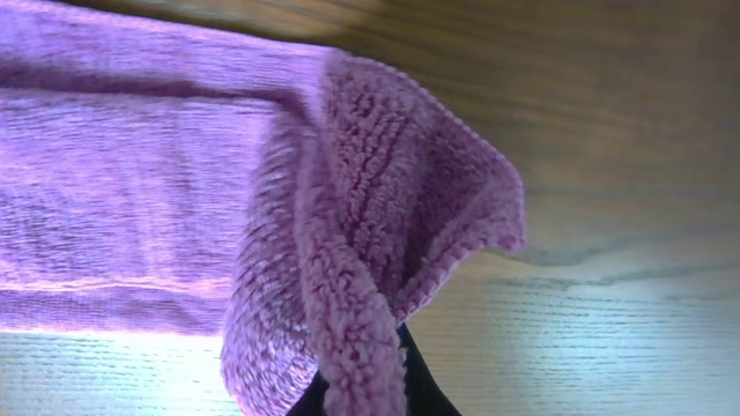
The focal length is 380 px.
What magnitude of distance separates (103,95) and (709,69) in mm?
236

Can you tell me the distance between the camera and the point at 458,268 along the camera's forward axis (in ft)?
0.581

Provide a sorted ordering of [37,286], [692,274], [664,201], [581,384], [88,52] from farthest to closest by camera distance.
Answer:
1. [581,384]
2. [692,274]
3. [664,201]
4. [37,286]
5. [88,52]

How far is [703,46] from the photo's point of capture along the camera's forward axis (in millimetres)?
153

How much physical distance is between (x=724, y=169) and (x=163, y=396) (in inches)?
11.49

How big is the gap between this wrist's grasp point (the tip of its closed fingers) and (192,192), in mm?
88

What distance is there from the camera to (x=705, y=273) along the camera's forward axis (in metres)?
0.206

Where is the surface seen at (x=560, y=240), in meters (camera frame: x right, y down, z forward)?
(0.093, 0.017, 0.180)

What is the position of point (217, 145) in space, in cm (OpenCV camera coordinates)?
(-5.4, -2.2, 13.5)

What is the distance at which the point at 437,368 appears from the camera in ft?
0.659

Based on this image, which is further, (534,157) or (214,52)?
(534,157)

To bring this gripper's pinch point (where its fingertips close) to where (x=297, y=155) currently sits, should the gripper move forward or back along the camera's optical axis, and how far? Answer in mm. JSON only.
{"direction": "forward", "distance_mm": 37}

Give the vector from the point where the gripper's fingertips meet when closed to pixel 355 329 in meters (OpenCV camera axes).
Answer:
(-0.002, -0.010, -0.018)

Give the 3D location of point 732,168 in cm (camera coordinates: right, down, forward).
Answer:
(17.7, -1.8, 18.0)

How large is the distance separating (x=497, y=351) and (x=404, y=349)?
0.502 feet

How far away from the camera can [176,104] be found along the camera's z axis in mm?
128

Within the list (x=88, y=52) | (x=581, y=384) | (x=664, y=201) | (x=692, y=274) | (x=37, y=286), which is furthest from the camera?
(x=581, y=384)

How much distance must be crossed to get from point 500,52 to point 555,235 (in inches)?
3.57

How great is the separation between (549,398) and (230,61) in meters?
0.249

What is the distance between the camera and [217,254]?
0.149m

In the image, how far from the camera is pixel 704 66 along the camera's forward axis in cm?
15.6

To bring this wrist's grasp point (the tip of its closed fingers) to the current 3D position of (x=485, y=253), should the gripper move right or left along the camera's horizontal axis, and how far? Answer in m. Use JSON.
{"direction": "right", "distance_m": 0.056}

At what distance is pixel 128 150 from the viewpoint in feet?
0.429

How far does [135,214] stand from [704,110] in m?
0.242

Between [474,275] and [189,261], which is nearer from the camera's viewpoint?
[189,261]

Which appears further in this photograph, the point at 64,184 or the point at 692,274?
the point at 692,274

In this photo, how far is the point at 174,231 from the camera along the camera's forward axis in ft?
0.475
